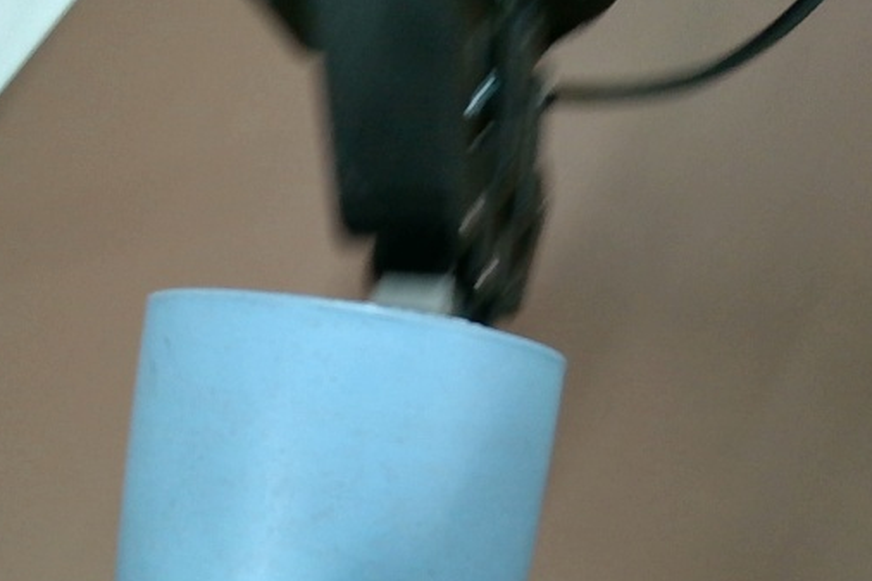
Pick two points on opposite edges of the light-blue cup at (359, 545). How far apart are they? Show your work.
Actual span ≈ 7.2 cm
Endpoints: (122, 519), (528, 564)
Span in the image = √((528 − 122)² + (564 − 519)²) = 408 px
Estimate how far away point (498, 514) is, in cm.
11.0
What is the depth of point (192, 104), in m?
0.572
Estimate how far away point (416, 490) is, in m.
0.101
